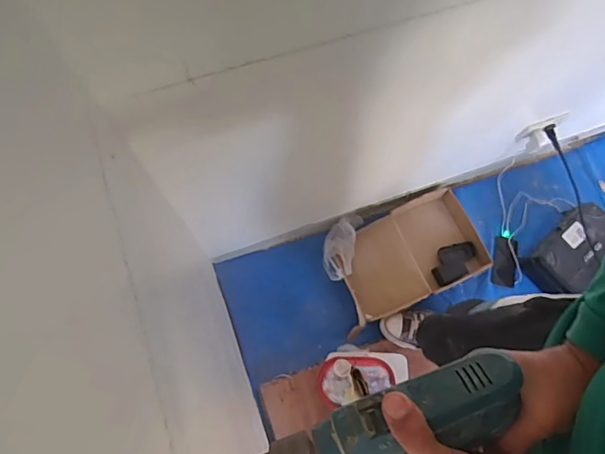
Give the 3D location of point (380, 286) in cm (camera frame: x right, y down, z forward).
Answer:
(22.2, 17.1, 127.6)

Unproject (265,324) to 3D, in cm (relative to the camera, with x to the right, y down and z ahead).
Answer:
(-10.2, 27.2, 124.7)

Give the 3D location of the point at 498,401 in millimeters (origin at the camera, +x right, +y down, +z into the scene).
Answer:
(155, 138, 354)

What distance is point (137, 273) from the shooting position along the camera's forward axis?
1.047 meters

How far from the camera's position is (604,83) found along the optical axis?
101.9 centimetres

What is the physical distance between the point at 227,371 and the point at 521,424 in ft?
2.946

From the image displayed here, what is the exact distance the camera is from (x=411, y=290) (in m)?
1.281

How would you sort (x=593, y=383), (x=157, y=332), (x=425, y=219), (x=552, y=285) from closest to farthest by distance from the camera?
(x=593, y=383)
(x=157, y=332)
(x=552, y=285)
(x=425, y=219)

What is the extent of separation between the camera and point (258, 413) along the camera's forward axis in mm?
1144

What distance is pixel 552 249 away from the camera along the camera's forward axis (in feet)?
3.979

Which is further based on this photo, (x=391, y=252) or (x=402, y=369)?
(x=391, y=252)

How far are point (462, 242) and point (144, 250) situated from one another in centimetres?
89.3

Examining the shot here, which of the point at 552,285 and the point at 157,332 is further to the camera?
the point at 552,285

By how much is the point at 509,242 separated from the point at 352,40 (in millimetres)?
1035

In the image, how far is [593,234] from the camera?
1.247 m

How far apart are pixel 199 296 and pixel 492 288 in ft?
2.735

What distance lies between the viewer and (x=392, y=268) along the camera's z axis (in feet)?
4.223

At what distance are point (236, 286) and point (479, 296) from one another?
27.64 inches

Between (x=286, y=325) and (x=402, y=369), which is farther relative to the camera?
(x=286, y=325)

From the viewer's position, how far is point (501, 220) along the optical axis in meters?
1.367

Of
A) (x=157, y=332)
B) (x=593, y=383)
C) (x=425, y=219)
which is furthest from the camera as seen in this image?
(x=425, y=219)

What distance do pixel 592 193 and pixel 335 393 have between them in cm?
100.6

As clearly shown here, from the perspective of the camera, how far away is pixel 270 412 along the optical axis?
115.7cm
